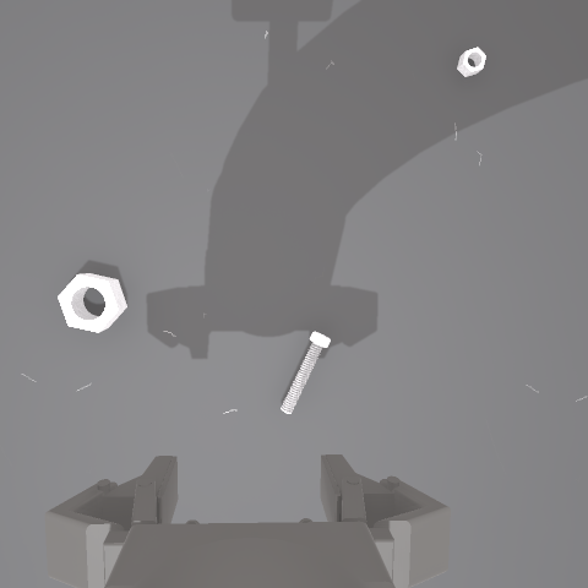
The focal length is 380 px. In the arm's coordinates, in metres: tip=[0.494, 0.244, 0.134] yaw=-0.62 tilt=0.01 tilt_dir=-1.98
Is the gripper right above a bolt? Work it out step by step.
Bolt: at (305, 370)
Spot straight below the gripper: (248, 401)
Offset right in the picture ≈ 0.036 m
Offset up in the picture ≈ 0.023 m
Picture right, in the arm's axes = (cos(yaw), sin(yaw)) = (cos(-0.62), sin(-0.62)) = (0.814, -0.581)
Picture up, in the arm's axes = (-sin(yaw), cos(yaw)) = (0.581, 0.814)
Move = offset right × picture right + offset up × picture up = 0.036 × (0.814, -0.581) + 0.023 × (0.581, 0.814) = (0.043, -0.002) m
Goal = tip + move = (0.494, 0.244) + (0.043, -0.002) = (0.537, 0.242) m
Distance to move = √(0.043² + (-0.002)²) = 0.043 m
Lined up (within 0.02 m)? 0.043 ≥ 0.02, so no
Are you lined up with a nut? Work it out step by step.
Nut: at (77, 305)
Spot straight below the gripper: (248, 401)
Offset right in the picture ≈ -0.106 m
Offset up in the picture ≈ 0.066 m
Picture right, in the arm's axes = (cos(yaw), sin(yaw)) = (cos(-0.62), sin(-0.62)) = (0.814, -0.581)
Picture up, in the arm's axes = (-sin(yaw), cos(yaw)) = (0.581, 0.814)
Move = offset right × picture right + offset up × picture up = -0.106 × (0.814, -0.581) + 0.066 × (0.581, 0.814) = (-0.048, 0.115) m
Goal = tip + move = (0.494, 0.244) + (-0.048, 0.115) = (0.446, 0.359) m
Distance to move = √((-0.048)² + 0.115²) = 0.125 m
Lined up (within 0.02 m)? 0.125 ≥ 0.02, so no
